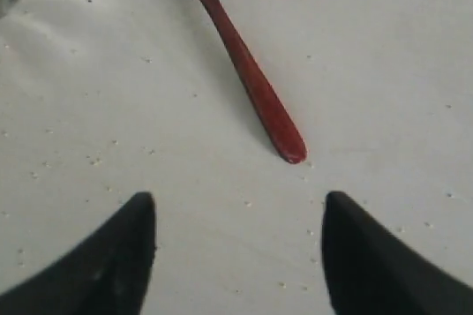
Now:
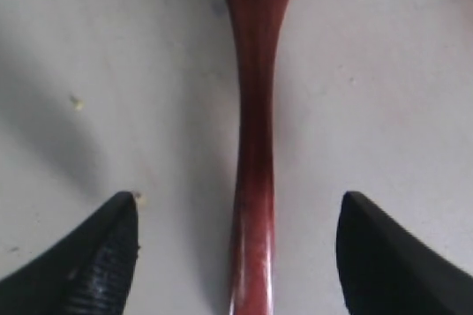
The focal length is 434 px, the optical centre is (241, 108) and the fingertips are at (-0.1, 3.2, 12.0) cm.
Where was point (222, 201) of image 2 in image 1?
[231, 73]
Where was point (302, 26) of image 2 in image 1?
out of view
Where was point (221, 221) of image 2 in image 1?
[239, 87]
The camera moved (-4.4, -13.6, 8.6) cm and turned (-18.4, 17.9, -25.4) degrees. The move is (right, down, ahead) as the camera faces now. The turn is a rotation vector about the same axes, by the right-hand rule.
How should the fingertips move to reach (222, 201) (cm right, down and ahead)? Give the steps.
Same point in image 1: (231, 73)
Lens distortion: small
Corrected for the turn = (231, 73) rotated by (18.4, -17.9, 25.4) degrees = (139, -112)
Disparity in y = -112 - 201 = -313 px
Pixels from centre = -112 - 108 = -220 px
Depth = (focal length × move down - pixels from centre × move ahead) / disparity = (434 × (-13.6) - (-220) × 8.6) / (-313) = (-5902.4 - (-1892)) / (-313) = -4010.4 / (-313) = 12.8 cm
Right of the camera = (x - centre x) × depth / focal length = (222 - 241) × 12.8 / 434 = -0.6 cm
Down from the camera = (y - centre y) × depth / focal length = (201 - 108) × 12.8 / 434 = 2.7 cm
Offset = (right, down, depth) - fingertips = (-0.6, 2.7, 12.8) - (-0.1, 3.2, 12.0) = (-0.5, -0.5, 0.8) cm
Would closing now pinch that exact spot? maybe
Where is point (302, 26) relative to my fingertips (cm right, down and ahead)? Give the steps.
Same point in image 1: out of view, so can't triangulate
Depth by eye ≈ 11.6 cm
Right of the camera = (x - centre x) × depth / focal length = (302 - 241) × 11.6 / 434 = 1.6 cm
Down from the camera = (y - centre y) × depth / focal length = (26 - 108) × 11.6 / 434 = -2.2 cm
Offset = (right, down, depth) - fingertips = (1.6, -2.2, 11.6) - (-0.1, 3.2, 12.0) = (1.7, -5.4, -0.4) cm
Would closing now pinch that exact spot? no
